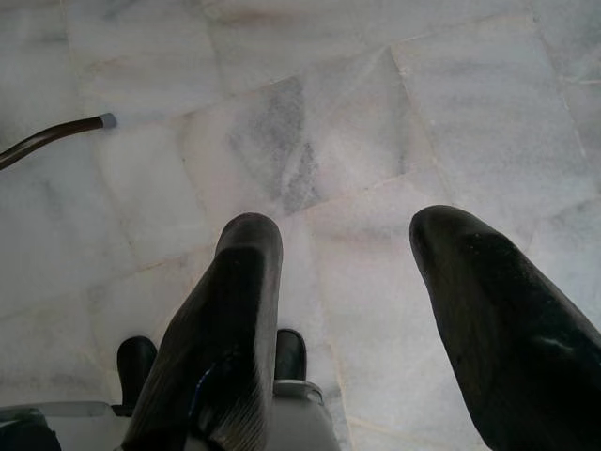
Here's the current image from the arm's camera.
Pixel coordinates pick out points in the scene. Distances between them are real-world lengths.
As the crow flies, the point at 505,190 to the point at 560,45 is 30 cm.
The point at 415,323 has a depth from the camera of 64 cm.
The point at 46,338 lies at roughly 66 cm from the camera.
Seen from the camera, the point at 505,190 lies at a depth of 67 cm.
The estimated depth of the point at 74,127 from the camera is 65 cm.
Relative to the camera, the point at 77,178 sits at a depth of 70 cm.
